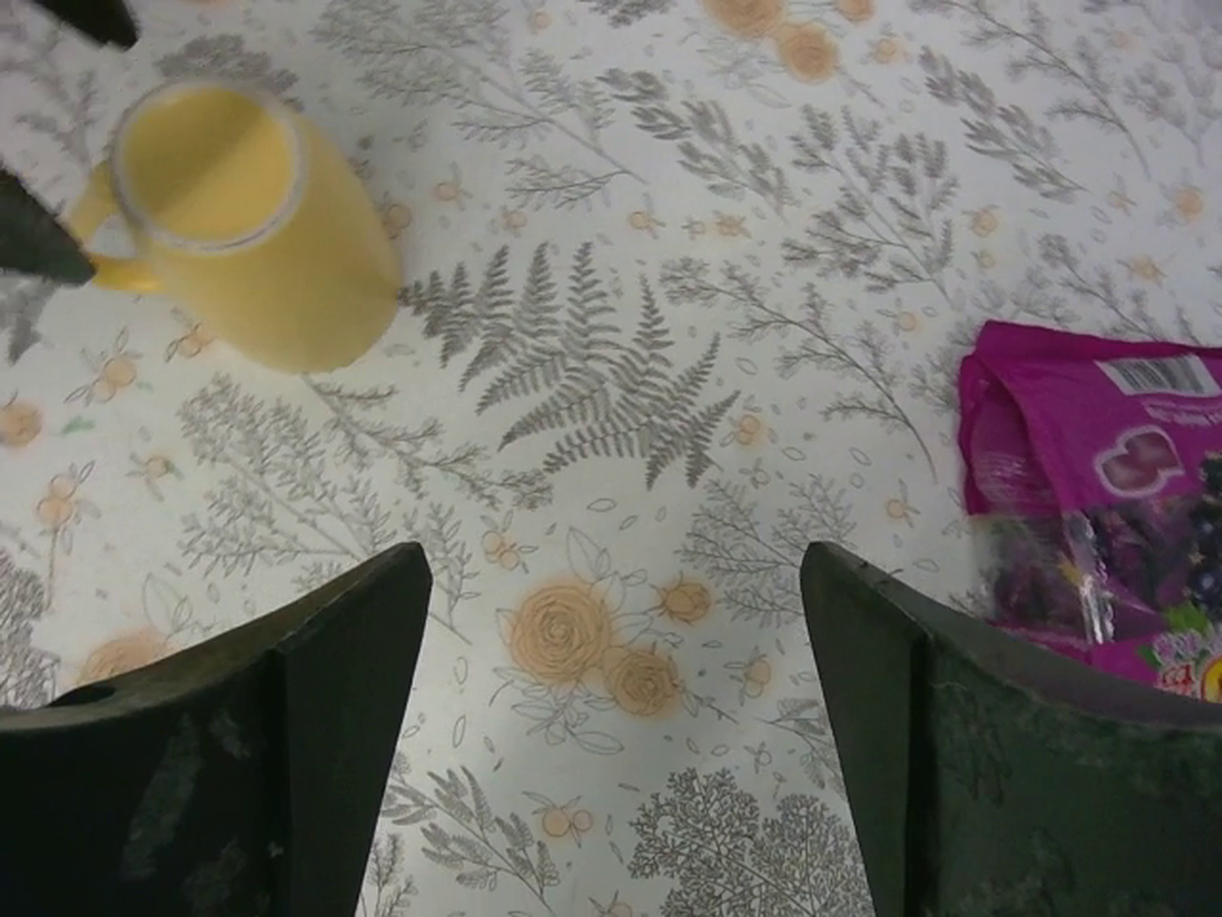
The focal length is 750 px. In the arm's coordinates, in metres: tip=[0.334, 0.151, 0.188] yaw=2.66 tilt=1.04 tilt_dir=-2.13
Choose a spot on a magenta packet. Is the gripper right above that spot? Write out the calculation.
Magenta packet: at (1089, 434)
Where the gripper would land: (564, 580)
Offset right in the image ≈ 0.199 m
Offset up in the image ≈ 0.052 m
Image right, in the arm's axes = (cos(yaw), sin(yaw)) = (cos(2.66), sin(2.66)) = (-0.886, 0.463)
Image up, in the arm's axes = (-sin(yaw), cos(yaw)) = (-0.463, -0.886)
Move = offset right × image right + offset up × image up = 0.199 × (-0.886, 0.463) + 0.052 × (-0.463, -0.886) = (-0.200, 0.046) m
Target = tip + move = (0.334, 0.151) + (-0.200, 0.046) = (0.134, 0.197) m
Length of the move = √((-0.200)² + 0.046²) = 0.205 m
Lined up (within 0.02 m)? 0.205 ≥ 0.02, so no
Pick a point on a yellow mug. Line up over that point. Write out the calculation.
Yellow mug: at (249, 214)
Where the gripper would land: (564, 580)
Offset right in the image ≈ -0.100 m
Offset up in the image ≈ 0.106 m
Image right, in the arm's axes = (cos(yaw), sin(yaw)) = (cos(2.66), sin(2.66)) = (-0.886, 0.463)
Image up, in the arm's axes = (-sin(yaw), cos(yaw)) = (-0.463, -0.886)
Move = offset right × image right + offset up × image up = -0.100 × (-0.886, 0.463) + 0.106 × (-0.463, -0.886) = (0.040, -0.140) m
Target = tip + move = (0.334, 0.151) + (0.040, -0.140) = (0.374, 0.011) m
Length of the move = √(0.040² + (-0.140)²) = 0.146 m
Lined up before the move (within 0.02 m)? 0.146 ≥ 0.02, so no
